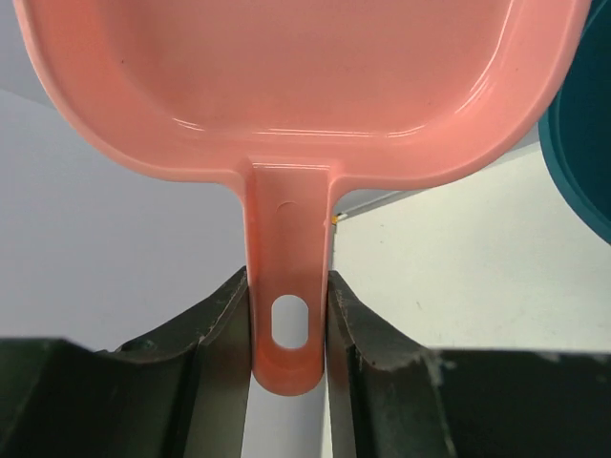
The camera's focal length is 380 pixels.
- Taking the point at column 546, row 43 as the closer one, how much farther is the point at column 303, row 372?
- 3.7 cm
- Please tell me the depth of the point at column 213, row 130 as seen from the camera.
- 12.7 cm
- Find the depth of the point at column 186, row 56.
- 11.7 cm
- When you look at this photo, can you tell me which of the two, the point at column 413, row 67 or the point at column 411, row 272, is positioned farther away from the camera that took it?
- the point at column 411, row 272
